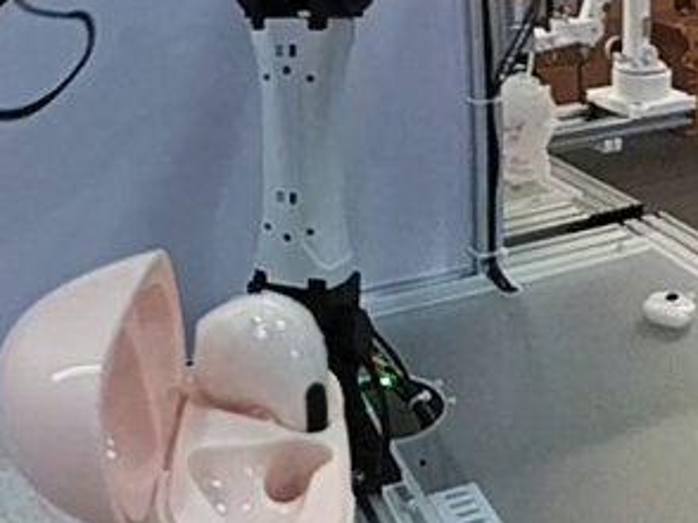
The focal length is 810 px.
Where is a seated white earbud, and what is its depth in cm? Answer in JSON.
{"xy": [259, 345], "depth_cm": 9.5}
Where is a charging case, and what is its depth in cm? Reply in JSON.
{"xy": [112, 433], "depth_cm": 7.5}
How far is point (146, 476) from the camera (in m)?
0.079
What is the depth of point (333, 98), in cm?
54.2
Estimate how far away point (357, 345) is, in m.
0.583
